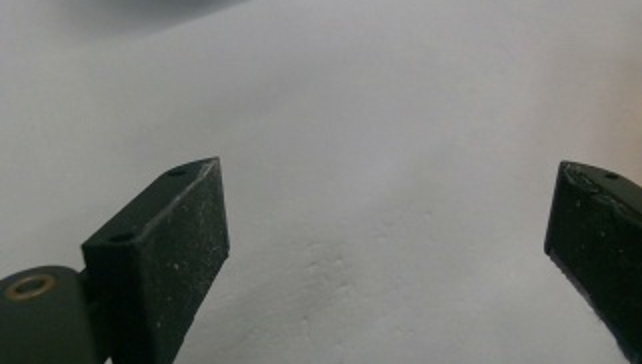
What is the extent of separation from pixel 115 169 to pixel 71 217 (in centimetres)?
2.1

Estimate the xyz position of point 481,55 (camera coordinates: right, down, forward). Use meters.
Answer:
(0.074, -0.058, 0.195)

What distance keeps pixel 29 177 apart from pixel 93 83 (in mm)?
43

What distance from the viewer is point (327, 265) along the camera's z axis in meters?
0.15

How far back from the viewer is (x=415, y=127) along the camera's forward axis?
17.4cm

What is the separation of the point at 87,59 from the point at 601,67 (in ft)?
0.74

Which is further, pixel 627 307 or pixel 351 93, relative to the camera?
pixel 351 93

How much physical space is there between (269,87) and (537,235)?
0.392ft

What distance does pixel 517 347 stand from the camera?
0.446 feet

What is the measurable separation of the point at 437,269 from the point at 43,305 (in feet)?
0.38

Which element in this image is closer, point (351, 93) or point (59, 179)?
point (59, 179)

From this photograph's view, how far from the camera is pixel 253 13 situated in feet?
0.65

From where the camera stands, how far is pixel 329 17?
20.0cm

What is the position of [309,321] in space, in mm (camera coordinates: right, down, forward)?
(-4, 44, 138)

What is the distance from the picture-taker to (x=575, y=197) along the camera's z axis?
90mm

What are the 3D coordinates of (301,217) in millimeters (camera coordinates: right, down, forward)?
(-7, 12, 154)

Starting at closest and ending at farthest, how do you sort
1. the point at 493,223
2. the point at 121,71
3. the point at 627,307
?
1. the point at 627,307
2. the point at 493,223
3. the point at 121,71

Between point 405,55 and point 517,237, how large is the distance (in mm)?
93

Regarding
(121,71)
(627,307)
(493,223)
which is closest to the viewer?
(627,307)

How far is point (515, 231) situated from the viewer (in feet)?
0.51

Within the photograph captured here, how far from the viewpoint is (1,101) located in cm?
17.1

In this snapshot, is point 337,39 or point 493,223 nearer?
point 493,223

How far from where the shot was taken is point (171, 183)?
9.3 centimetres
